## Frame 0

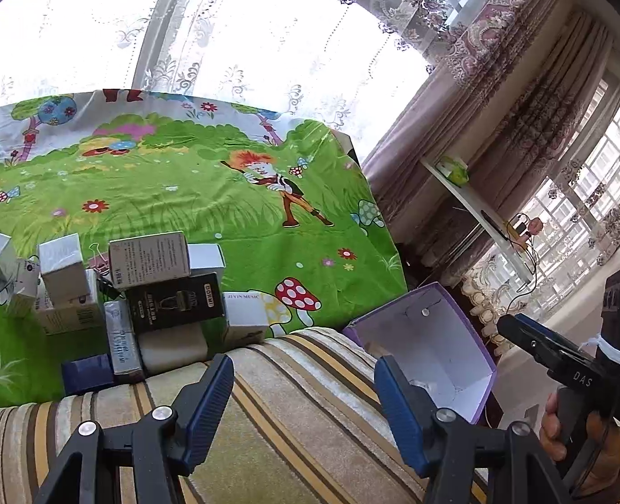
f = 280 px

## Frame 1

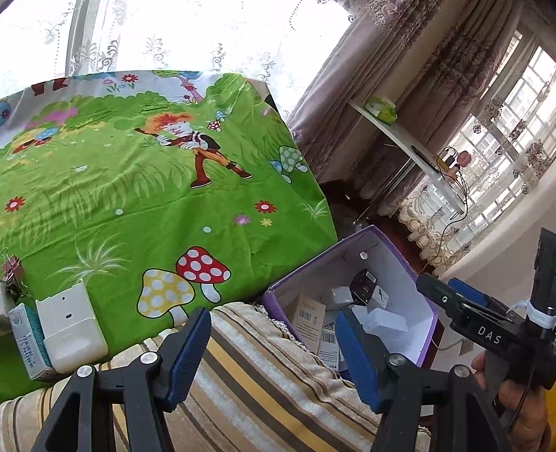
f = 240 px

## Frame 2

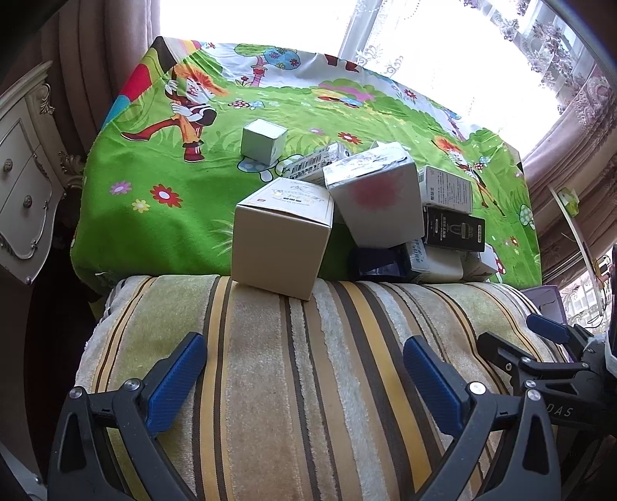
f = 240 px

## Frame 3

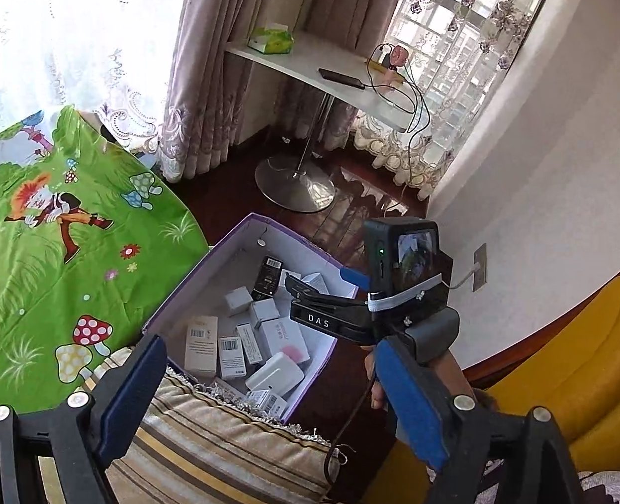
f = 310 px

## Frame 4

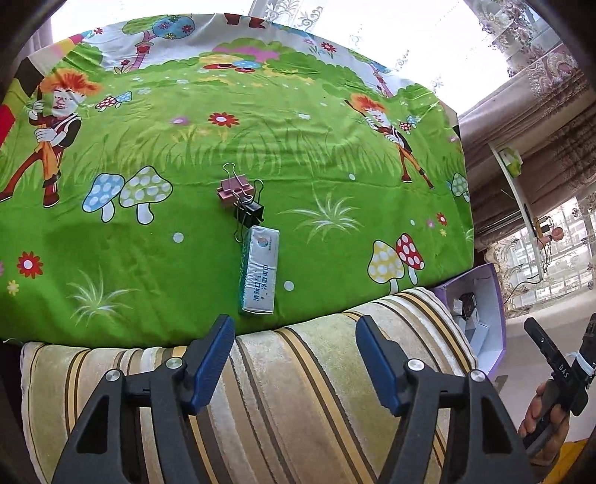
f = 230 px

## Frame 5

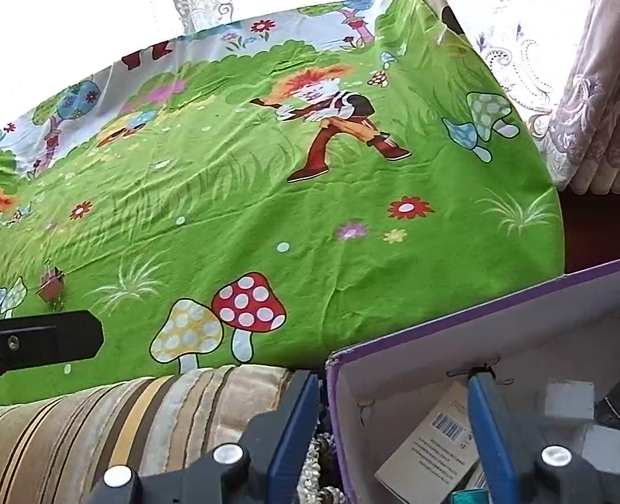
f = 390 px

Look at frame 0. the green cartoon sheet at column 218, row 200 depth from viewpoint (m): 0.417
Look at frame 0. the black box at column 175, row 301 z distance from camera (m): 0.209
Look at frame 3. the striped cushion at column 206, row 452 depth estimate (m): 0.233
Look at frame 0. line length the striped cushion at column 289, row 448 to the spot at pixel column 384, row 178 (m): 1.101
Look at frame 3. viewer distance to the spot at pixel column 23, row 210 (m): 0.394
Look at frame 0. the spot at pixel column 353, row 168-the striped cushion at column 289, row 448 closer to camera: striped cushion at column 289, row 448
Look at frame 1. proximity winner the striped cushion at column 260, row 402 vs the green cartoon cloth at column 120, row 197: striped cushion
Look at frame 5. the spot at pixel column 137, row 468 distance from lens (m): 0.152
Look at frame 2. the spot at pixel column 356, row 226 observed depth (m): 0.187
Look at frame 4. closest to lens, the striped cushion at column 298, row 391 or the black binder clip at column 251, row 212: striped cushion
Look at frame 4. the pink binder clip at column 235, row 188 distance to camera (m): 0.205
